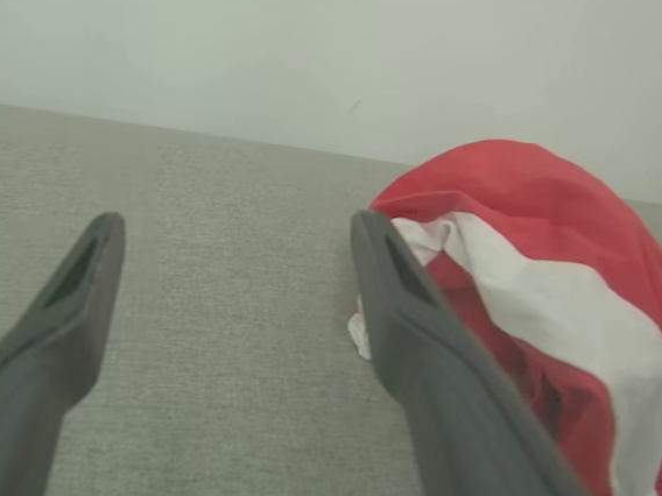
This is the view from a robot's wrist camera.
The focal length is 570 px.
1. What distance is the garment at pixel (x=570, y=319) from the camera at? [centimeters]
20.7 cm
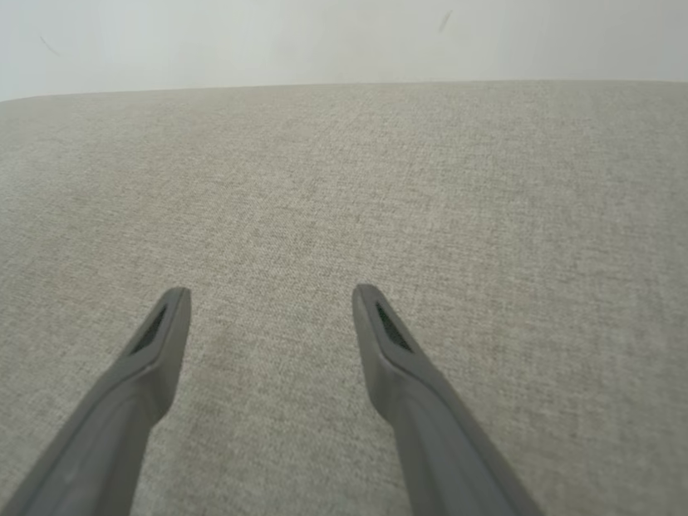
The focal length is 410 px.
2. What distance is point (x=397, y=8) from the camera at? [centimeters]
40.8 cm
